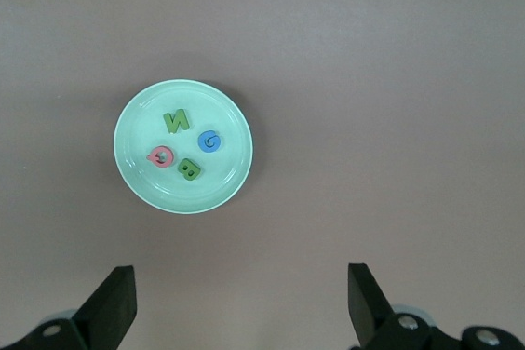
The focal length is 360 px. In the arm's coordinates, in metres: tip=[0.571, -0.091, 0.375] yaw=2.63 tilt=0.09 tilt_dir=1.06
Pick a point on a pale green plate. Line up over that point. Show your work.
Pale green plate: at (133, 147)
Spot straight below the gripper: (255, 126)
Offset right in the image ≈ -0.180 m
Offset up in the image ≈ -0.027 m
Image right, in the arm's axes = (cos(yaw), sin(yaw)) = (cos(2.63), sin(2.63)) = (-0.872, 0.490)
Image up, in the arm's axes = (-sin(yaw), cos(yaw)) = (-0.490, -0.872)
Move = offset right · image right + offset up · image up = -0.180 · (-0.872, 0.490) + (-0.027) · (-0.490, -0.872) = (0.170, -0.065) m
New position = tip + move = (0.571, -0.091) + (0.170, -0.065) = (0.741, -0.156) m
Distance to move = √(0.170² + (-0.065)²) = 0.182 m
Lined up to begin with (within 0.02 m)? 0.182 ≥ 0.02, so no
